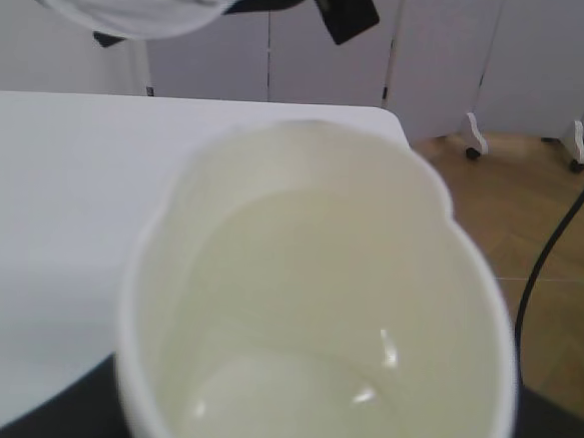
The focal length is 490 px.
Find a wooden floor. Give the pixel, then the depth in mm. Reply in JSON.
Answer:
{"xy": [535, 196], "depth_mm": 1725}

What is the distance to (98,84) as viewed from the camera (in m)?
1.207

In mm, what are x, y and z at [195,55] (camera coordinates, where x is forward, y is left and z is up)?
(1558, 307, 522)

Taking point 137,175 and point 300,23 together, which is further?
point 300,23

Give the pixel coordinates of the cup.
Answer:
(316,308)

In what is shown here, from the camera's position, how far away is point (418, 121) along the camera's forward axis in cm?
188.2

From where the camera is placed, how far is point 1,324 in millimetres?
283

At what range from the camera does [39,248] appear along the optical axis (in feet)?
1.097

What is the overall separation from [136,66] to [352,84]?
0.711 m

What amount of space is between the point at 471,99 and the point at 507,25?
28.2 cm

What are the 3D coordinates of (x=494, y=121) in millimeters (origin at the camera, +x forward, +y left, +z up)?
(1958, -798, 385)

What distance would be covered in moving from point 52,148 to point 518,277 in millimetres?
1293

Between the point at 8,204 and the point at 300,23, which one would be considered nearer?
the point at 8,204

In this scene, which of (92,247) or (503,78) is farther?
(503,78)

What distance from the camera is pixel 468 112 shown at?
75.05 inches

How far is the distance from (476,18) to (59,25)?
1.311 meters

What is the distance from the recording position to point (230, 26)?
4.983 ft

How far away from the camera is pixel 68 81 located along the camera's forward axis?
105.6 centimetres

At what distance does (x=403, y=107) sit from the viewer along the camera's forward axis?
1817 mm
